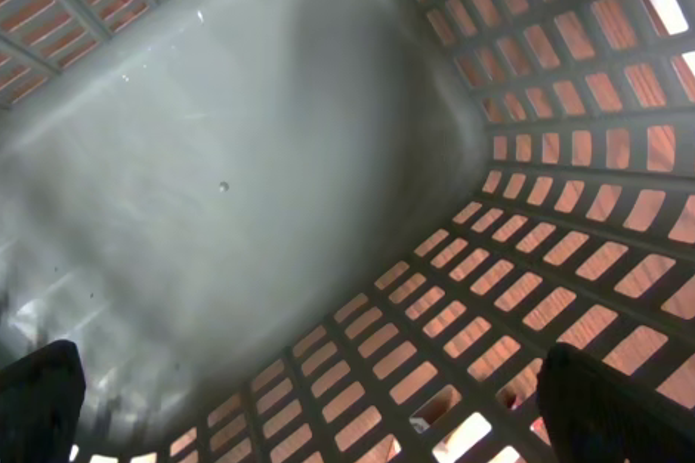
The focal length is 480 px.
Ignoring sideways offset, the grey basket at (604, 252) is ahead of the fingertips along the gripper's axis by 12.1 cm.
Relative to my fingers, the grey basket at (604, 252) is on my right.
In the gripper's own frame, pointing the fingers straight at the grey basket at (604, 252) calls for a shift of 14.1 cm right and 4.9 cm down.
